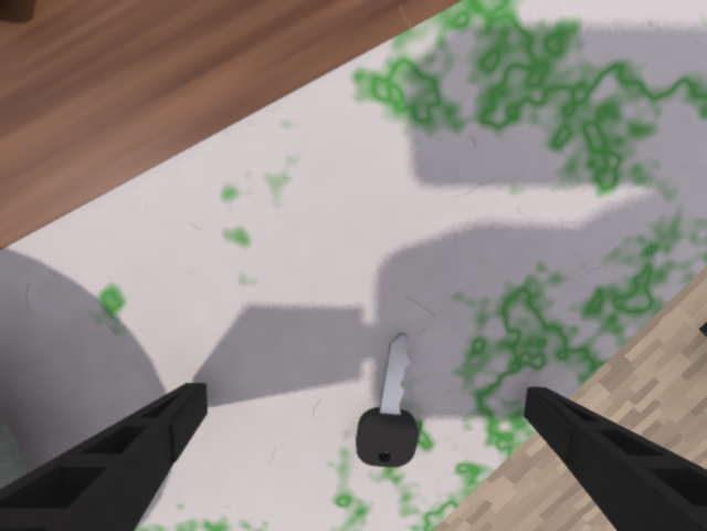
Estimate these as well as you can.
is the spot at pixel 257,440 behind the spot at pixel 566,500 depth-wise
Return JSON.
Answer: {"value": false}
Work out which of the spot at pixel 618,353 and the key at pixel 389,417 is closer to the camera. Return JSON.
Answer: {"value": "key at pixel 389,417"}
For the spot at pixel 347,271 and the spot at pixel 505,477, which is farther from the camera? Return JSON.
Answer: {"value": "spot at pixel 505,477"}
